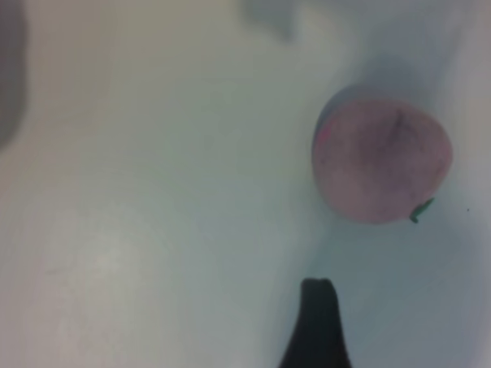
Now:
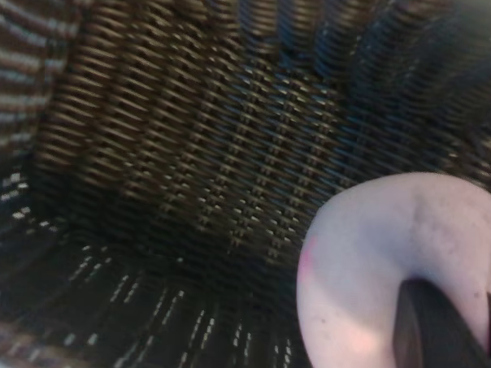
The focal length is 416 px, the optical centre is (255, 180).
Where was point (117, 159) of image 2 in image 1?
out of view
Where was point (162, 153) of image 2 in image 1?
out of view
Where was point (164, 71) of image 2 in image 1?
out of view
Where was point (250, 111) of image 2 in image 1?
out of view
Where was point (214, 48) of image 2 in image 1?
out of view
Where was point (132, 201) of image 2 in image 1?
out of view
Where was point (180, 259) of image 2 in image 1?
out of view
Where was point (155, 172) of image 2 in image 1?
out of view
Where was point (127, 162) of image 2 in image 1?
out of view
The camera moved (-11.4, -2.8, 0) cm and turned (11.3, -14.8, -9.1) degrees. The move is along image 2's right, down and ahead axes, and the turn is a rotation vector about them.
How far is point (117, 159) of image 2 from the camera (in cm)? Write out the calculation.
In image 1: out of view, so can't triangulate
Estimated depth ≈ 29.3 cm
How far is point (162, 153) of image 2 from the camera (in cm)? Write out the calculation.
In image 1: out of view, so can't triangulate
Estimated depth ≈ 29.1 cm
